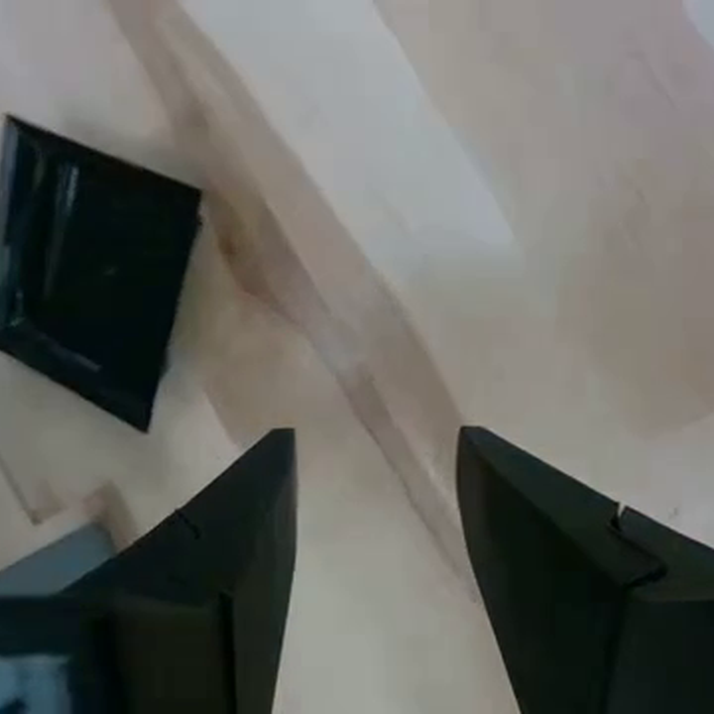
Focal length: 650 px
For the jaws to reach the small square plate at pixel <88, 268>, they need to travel 7.7 centimeters to the left, 1.6 centimeters up and 7.7 centimeters forward.
